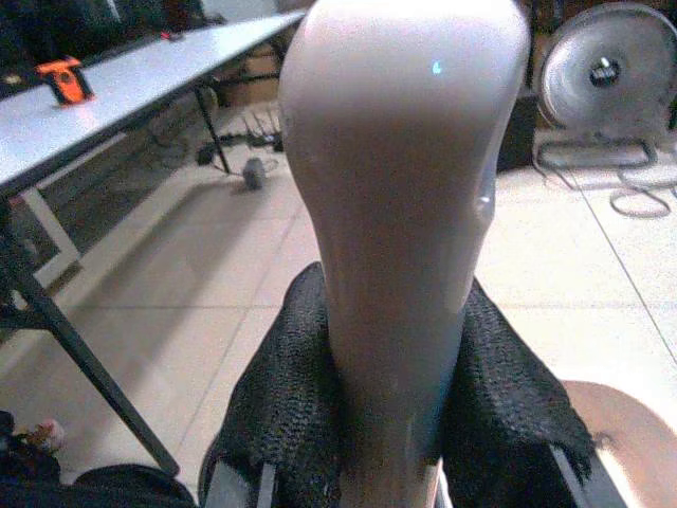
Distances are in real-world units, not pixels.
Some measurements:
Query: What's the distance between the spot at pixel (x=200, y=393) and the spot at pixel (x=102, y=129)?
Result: I'd say 62.4 cm.
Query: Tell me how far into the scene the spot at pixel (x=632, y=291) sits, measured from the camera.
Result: That's 102.1 cm.
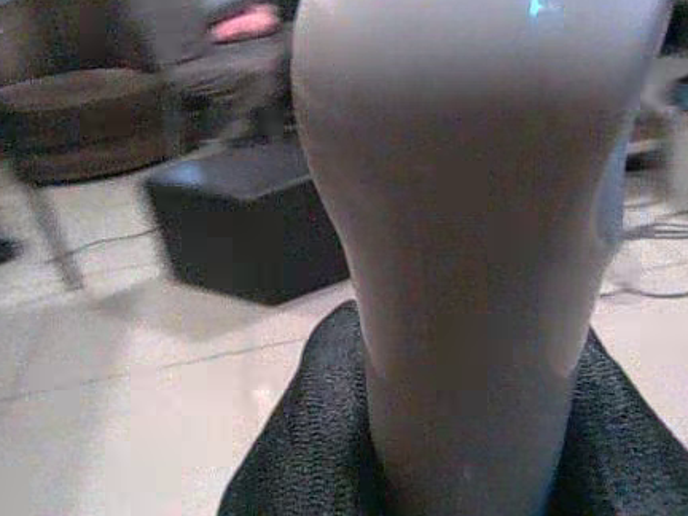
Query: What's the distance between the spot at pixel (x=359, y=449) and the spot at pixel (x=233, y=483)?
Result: I'd say 2.4 cm.
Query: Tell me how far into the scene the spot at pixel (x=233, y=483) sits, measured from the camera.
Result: That's 7.7 cm.
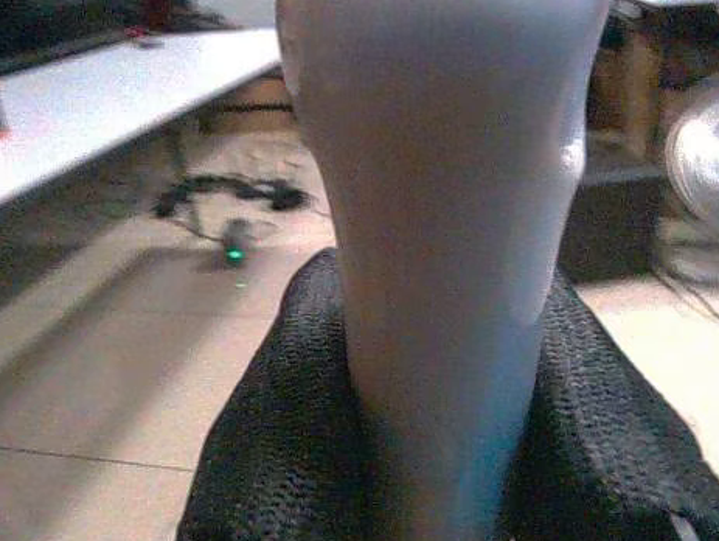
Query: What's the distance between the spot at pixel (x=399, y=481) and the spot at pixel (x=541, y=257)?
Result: I'd say 2.7 cm.
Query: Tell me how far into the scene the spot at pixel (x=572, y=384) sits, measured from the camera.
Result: That's 6.3 cm.
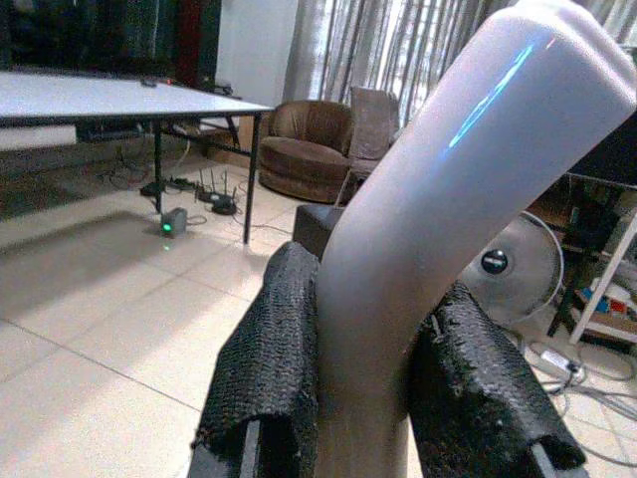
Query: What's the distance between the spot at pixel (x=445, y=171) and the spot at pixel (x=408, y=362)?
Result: I'd say 3.4 cm.
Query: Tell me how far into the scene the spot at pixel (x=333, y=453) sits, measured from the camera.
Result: That's 8.1 cm.
